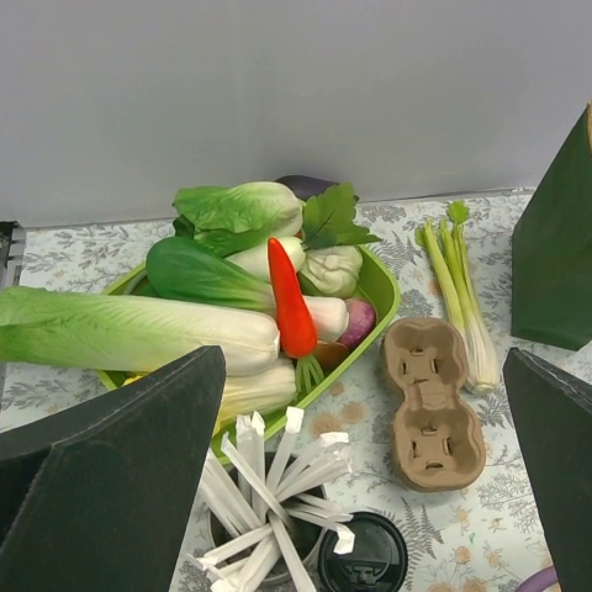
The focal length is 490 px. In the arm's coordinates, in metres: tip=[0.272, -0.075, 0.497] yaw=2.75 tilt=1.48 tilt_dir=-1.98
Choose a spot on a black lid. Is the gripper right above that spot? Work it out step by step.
Black lid: pixel (376, 564)
Going straight down, the gripper lands at: (296, 548)
Gap right in the picture ≈ 0.087 m
Gap up in the picture ≈ -0.009 m
Picture right, in the arm's axes = (cos(yaw), sin(yaw)) = (cos(2.75), sin(2.75)) = (-0.924, 0.382)
Picture up, in the arm's axes = (-sin(yaw), cos(yaw)) = (-0.382, -0.924)
Move = gap right * picture right + gap up * picture up = 0.087 * (-0.924, 0.382) + (-0.009) * (-0.382, -0.924) = (-0.077, 0.042) m
Goal = tip + move = (0.272, -0.075) + (-0.077, 0.042) = (0.195, -0.033) m
Length of the move = sqrt((-0.077)^2 + 0.042^2) = 0.088 m
Lined up (within 0.02 m)? 0.088 >= 0.02, so no
